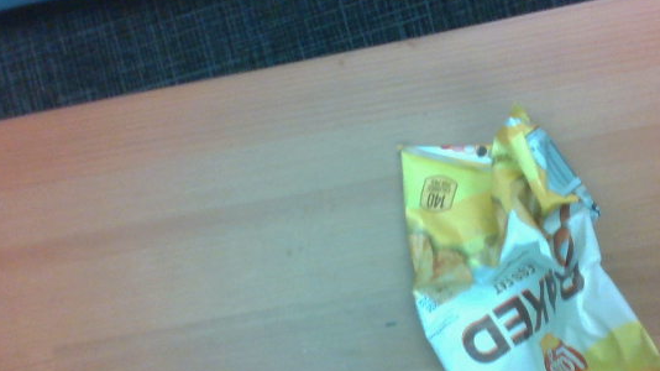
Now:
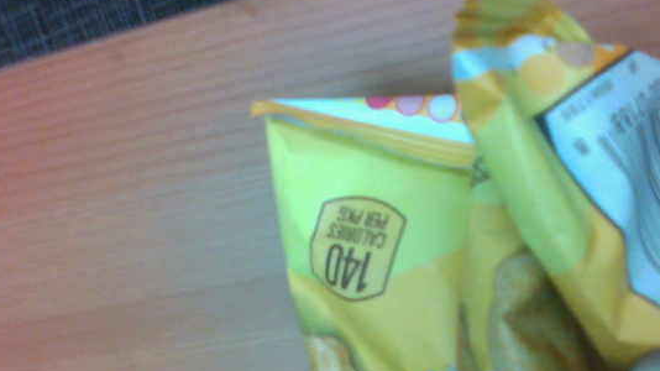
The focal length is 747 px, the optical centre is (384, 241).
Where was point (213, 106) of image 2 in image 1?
[387, 88]
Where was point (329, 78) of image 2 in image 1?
[446, 77]
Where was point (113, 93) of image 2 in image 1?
[335, 80]
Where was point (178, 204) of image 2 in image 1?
[361, 136]
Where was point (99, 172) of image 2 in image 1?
[321, 119]
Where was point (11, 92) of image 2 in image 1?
[280, 77]
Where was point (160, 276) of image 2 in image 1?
[344, 174]
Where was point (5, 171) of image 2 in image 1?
[267, 117]
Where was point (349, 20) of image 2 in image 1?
[458, 51]
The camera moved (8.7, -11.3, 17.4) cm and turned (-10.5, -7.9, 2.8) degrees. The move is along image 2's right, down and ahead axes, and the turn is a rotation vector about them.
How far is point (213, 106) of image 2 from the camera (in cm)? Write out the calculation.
Match in image 1: (387, 88)
Lens distortion: small
With the camera's turn undone = (387, 88) rotated by (10.5, 7.9, -2.8) degrees = (483, -67)
Parallax in x = 483 - 213 = 270 px
Pixels from centre = 483 - 384 = 99 px
Depth = (focal length · move right - pixels from centre · move ahead) / parallax = (747 · 8.7 - 99 · 17.4) / 270 = (6498.9 - 1722.6) / 270 = 4776.3 / 270 = 17.7 cm
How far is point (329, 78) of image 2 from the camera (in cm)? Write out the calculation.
Match in image 1: (446, 77)
Lens distortion: small
With the camera's turn undone = (446, 77) rotated by (10.5, 7.9, -2.8) degrees = (547, -86)
Parallax in x = 547 - 329 = 218 px
Pixels from centre = 547 - 384 = 163 px
Depth = (focal length · move right - pixels from centre · move ahead) / parallax = (747 · 8.7 - 163 · 17.4) / 218 = (6498.9 - 2836.2) / 218 = 3662.7 / 218 = 16.8 cm
